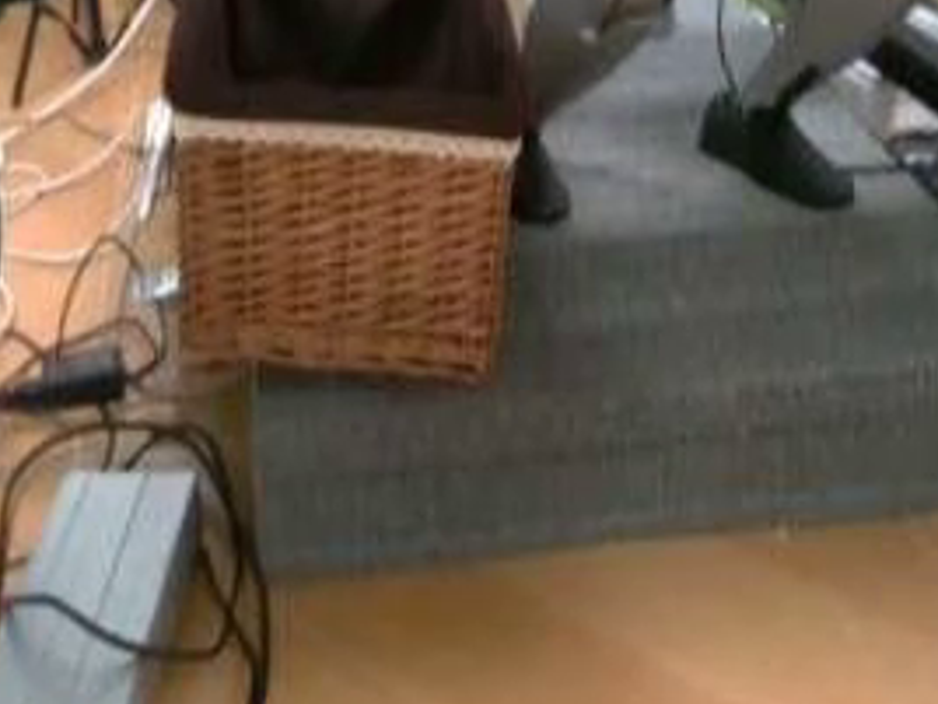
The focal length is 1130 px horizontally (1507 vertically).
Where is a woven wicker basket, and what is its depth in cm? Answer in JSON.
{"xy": [344, 246], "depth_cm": 101.1}
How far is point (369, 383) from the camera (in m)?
1.064
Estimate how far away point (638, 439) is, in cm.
102.6
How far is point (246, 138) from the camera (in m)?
0.964
